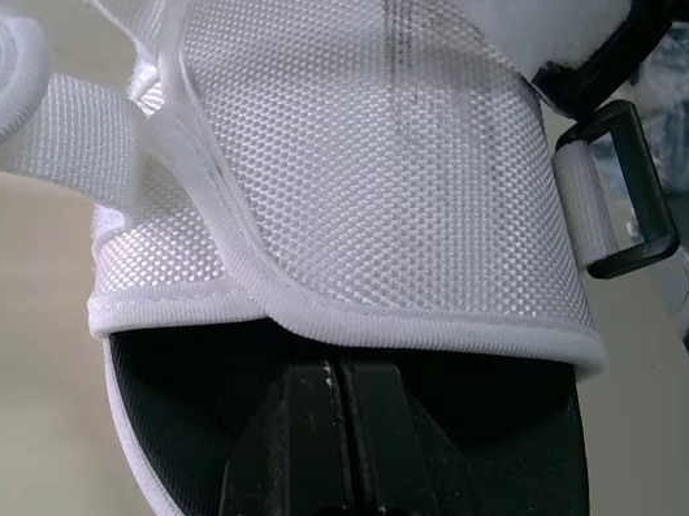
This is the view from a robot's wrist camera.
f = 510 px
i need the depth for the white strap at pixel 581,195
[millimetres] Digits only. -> 107
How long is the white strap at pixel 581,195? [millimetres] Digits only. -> 27
